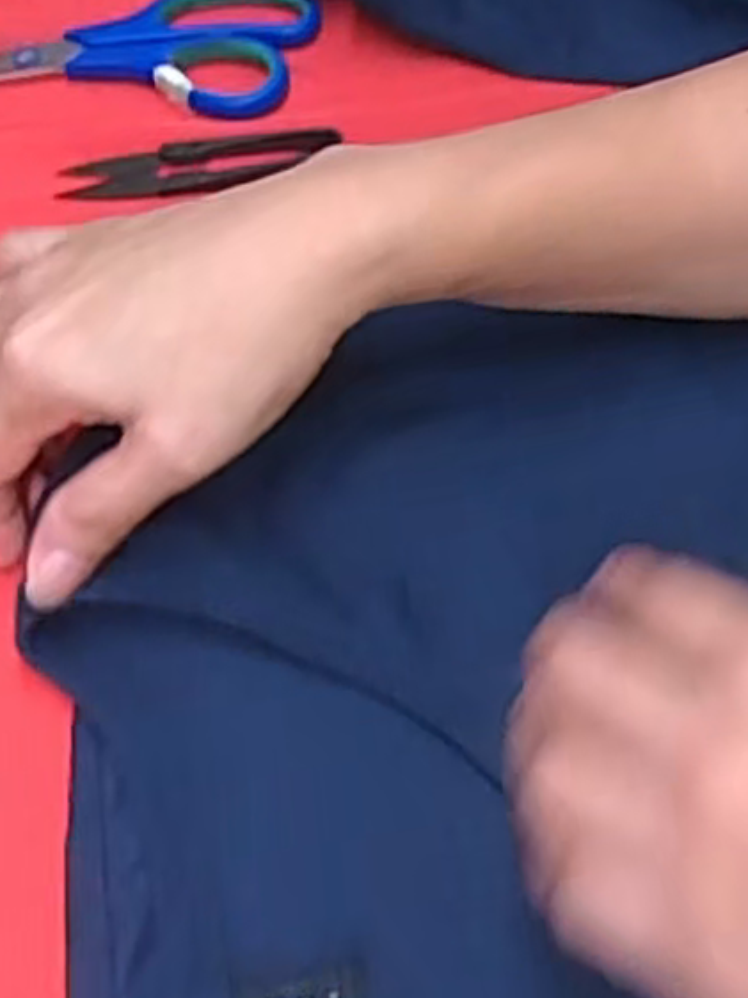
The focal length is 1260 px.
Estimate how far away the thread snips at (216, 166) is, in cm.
46.0
